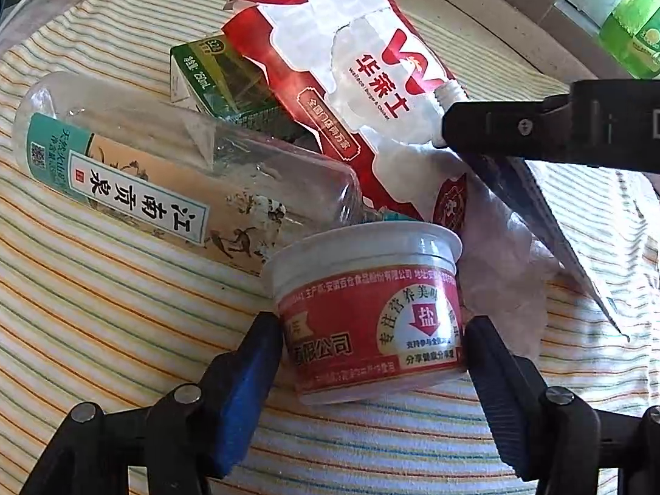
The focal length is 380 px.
> the red cup, width
A. 5.2 cm
B. 10.8 cm
A.
> Could you estimate how far the striped cloth is from the camera?
A. 11.5 cm
B. 23.6 cm
A.
